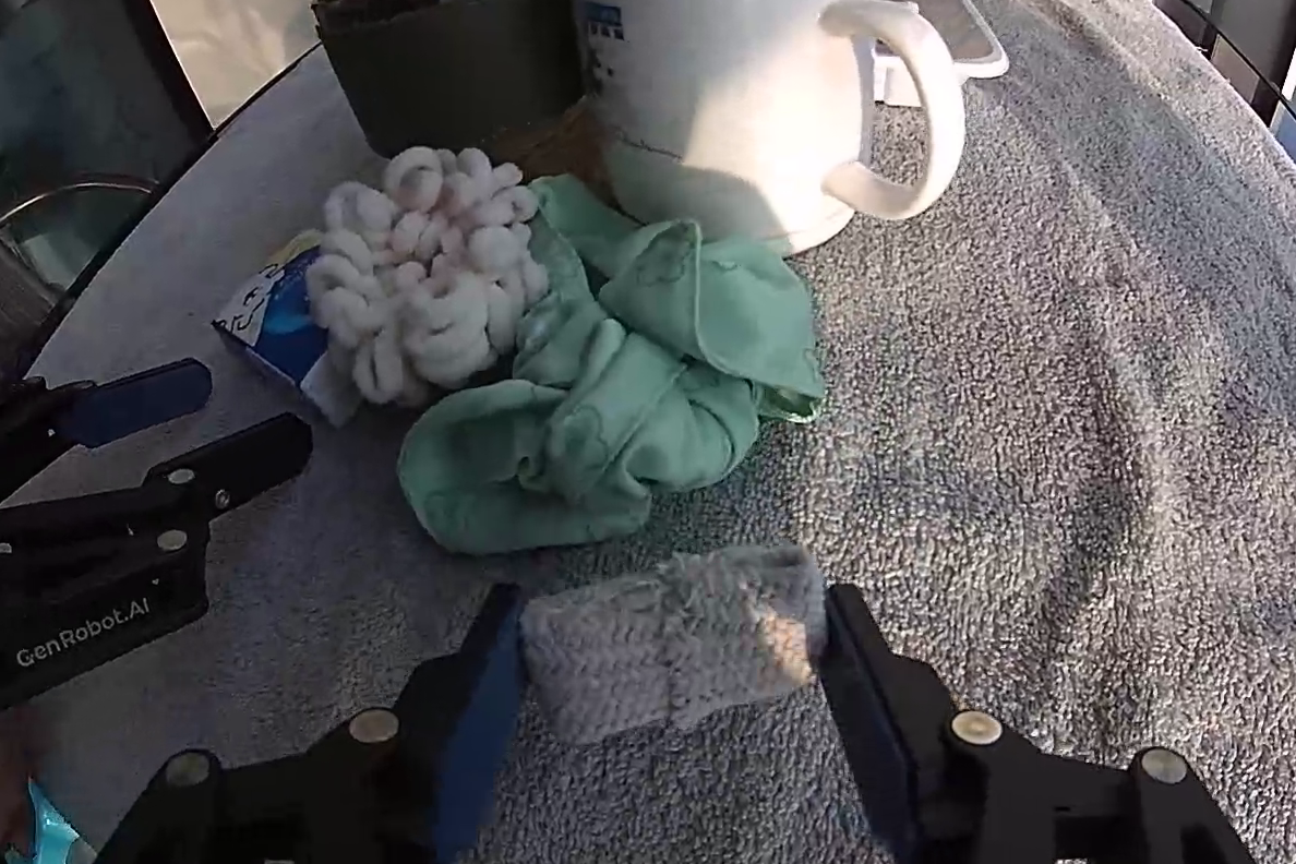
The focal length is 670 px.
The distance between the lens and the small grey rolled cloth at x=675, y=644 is 4 inches.
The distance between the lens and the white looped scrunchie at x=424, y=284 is 6 inches.
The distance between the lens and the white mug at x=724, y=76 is 6 inches.
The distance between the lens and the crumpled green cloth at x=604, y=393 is 5 inches.
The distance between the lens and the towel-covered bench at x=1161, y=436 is 6 inches.
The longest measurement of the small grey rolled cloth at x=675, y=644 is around 2 inches.
